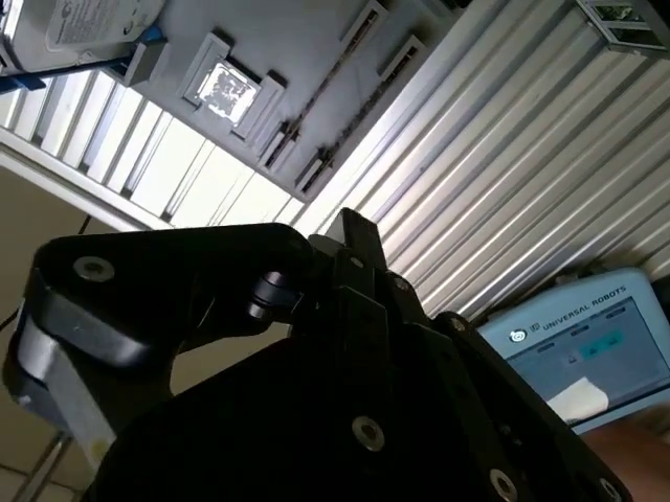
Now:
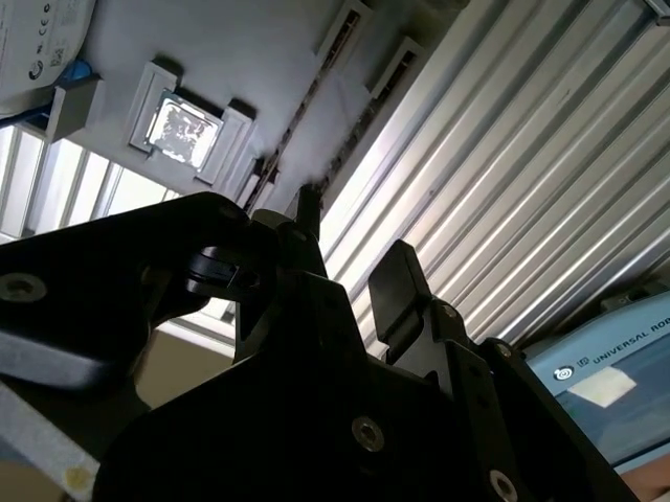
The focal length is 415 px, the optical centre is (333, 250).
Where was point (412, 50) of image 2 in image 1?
[416, 46]
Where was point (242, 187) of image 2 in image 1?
[268, 143]
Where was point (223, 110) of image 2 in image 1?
[262, 78]
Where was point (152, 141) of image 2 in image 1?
[201, 97]
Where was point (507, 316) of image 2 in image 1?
[476, 285]
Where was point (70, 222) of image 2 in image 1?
[120, 163]
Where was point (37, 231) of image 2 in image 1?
[92, 168]
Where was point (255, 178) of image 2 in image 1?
[281, 135]
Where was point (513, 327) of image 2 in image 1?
[480, 296]
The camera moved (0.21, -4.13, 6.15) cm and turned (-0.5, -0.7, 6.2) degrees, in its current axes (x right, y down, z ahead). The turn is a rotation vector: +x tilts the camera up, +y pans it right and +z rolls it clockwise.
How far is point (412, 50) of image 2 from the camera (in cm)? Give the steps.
Match in image 1: (416, 46)
Lens distortion: small
Without the rotation = (416, 46) rotated by (0.5, 0.7, -6.2) degrees = (399, 33)
Disparity in y = 33 - 50 = -17 px
Pixels from centre = 33 - 250 = -217 px
Depth = (focal length × move down - pixels from centre × move ahead) / disparity = (415 × (-4.13) - (-217) × 6.15) / (-17) = (-1713.95 - (-1334.55)) / (-17) = -379.4 / (-17) = 22.3 cm
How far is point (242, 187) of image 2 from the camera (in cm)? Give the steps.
Match in image 1: (268, 143)
Lens distortion: small
Without the rotation = (268, 143) rotated by (0.5, 0.7, -6.2) degrees = (262, 147)
Disparity in y = 147 - 187 = -40 px
Pixels from centre = 147 - 250 = -103 px
Depth = (focal length × move down - pixels from centre × move ahead) / disparity = (415 × (-4.13) - (-103) × 6.15) / (-40) = (-1713.95 - (-633.45)) / (-40) = -1080.5 / (-40) = 27.0 cm
